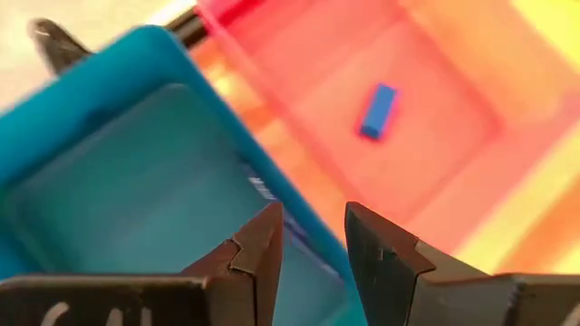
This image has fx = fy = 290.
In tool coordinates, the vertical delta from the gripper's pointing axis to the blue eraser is 1.3 cm up.
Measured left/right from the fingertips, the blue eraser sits 6.4 cm to the right.
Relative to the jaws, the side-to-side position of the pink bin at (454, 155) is 13.7 cm to the right.
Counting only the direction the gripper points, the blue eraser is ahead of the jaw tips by 15.9 cm.
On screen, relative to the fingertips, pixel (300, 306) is lower.
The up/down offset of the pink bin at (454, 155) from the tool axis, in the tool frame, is 2.6 cm down.
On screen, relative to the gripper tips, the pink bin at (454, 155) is higher.
